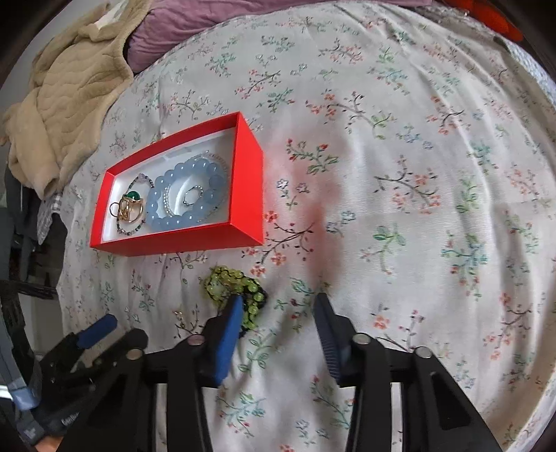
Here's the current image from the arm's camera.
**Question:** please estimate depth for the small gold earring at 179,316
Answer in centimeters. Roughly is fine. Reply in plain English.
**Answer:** The depth at the small gold earring at 179,316 is 17cm.

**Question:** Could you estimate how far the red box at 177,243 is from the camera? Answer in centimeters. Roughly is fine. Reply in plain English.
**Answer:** The depth of the red box at 177,243 is 15cm.

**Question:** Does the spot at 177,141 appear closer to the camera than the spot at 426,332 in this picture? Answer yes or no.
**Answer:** no

